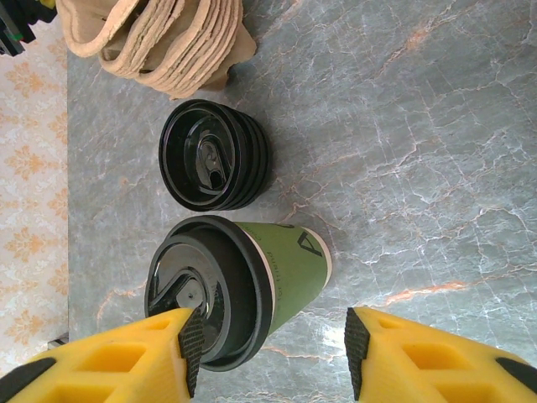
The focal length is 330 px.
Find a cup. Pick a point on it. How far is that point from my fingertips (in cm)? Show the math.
Where the fingertips would meet: at (273, 322), depth ≈ 9.3 cm
Cup: at (250, 274), depth ≈ 17.1 cm
Forward = object depth - fingertip depth = 17.1 - 9.3 = 7.8 cm
Right of the fingertips ≈ -1.2 cm
Down from the fingertips ≈ 0.4 cm
Total distance = sqrt(forward^2 + right^2 + down^2) = sqrt(7.8^2 + (-1.2)^2 + 0.4^2) = 7.9 cm
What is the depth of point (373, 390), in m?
0.071
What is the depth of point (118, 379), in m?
0.059
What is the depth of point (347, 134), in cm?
25.3
